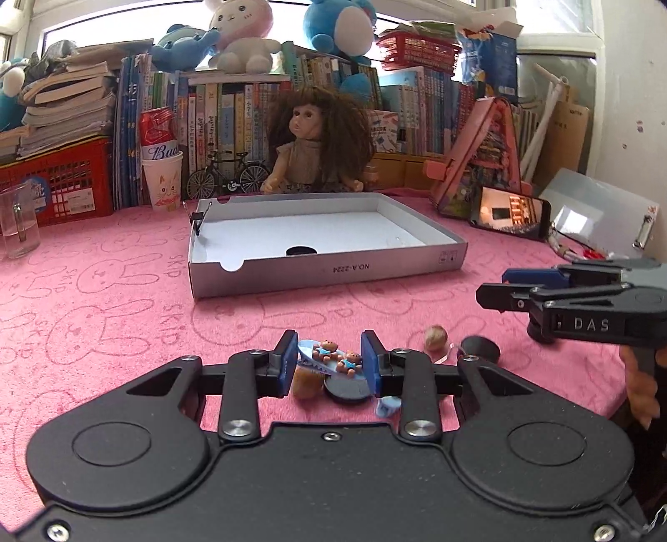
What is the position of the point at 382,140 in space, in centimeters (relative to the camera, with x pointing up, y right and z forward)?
(27.1, 11.3, 64.8)

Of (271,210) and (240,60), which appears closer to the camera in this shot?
(271,210)

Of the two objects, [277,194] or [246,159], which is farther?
[246,159]

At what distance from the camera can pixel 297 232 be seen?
0.416 meters

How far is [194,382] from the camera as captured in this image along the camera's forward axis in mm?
81

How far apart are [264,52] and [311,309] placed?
569mm

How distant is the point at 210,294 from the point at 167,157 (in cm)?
32.2

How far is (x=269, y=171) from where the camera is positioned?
0.596 m

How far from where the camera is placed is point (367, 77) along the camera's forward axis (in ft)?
1.934

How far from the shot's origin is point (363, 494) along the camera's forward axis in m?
0.042

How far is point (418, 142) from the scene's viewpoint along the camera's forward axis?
694mm

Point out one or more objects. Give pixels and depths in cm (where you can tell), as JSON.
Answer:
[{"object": "black lid", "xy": [348, 390], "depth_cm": 17.7}, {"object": "doll", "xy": [317, 141], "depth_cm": 51.8}, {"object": "brown nut", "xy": [307, 386], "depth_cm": 16.8}, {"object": "binder clip", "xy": [197, 218], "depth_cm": 34.5}, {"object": "cup", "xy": [163, 183], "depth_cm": 45.9}, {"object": "glass", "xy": [17, 221]}]

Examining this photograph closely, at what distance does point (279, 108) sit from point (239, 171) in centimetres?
14.8

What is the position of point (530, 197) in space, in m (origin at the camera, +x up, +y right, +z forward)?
(0.121, 0.369, 0.484)

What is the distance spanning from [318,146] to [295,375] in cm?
44.1

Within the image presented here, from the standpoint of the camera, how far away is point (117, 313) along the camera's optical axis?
221mm

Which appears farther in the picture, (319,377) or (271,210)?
(271,210)

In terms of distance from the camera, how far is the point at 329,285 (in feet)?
0.963
